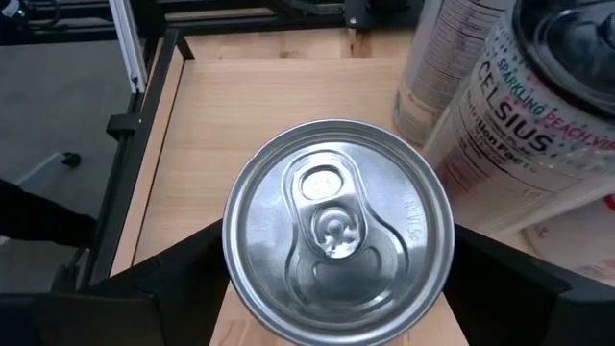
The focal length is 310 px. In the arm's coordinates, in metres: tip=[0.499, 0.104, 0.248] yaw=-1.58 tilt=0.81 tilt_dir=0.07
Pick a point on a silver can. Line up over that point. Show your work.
Silver can: pixel (457, 20)
Going straight down, the gripper lands at: (334, 227)
Offset right in the picture ≈ 0.059 m
Offset up in the picture ≈ 0.092 m
Picture right, in the arm's axes = (cos(yaw), sin(yaw)) = (cos(-1.58), sin(-1.58)) = (-0.009, -1.000)
Picture up, in the arm's axes = (-sin(yaw), cos(yaw)) = (1.000, -0.009)
Move = offset right × picture right + offset up × picture up = 0.059 × (-0.009, -1.000) + 0.092 × (1.000, -0.009) = (0.091, -0.060) m
Goal = tip + move = (0.499, 0.104) + (0.091, -0.060) = (0.590, 0.044) m
Distance to move = √(0.091² + (-0.060)²) = 0.109 m
Lined up before the move (within 0.02 m)? 0.109 ≥ 0.02, so no
